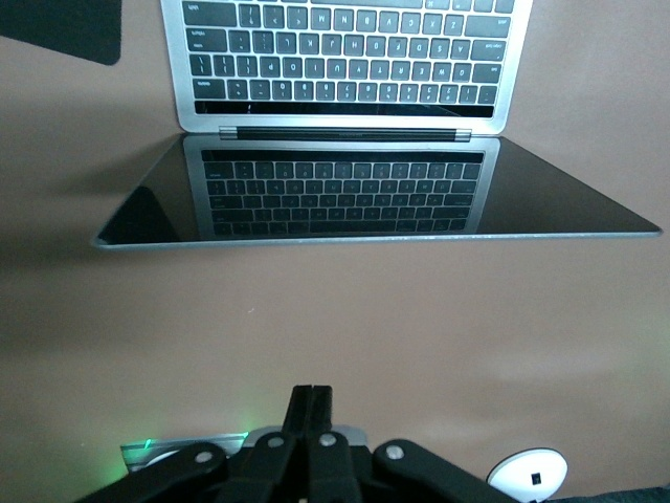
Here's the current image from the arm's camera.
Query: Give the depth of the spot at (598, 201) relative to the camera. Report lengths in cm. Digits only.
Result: 26.0
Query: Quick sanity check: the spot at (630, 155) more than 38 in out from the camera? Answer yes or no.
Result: No
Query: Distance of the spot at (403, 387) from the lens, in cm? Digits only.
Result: 55.8
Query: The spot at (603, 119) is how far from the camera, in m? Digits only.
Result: 0.406
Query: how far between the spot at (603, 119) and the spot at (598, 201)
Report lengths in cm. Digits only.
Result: 20.4
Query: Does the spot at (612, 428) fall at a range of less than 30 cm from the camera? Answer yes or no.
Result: No
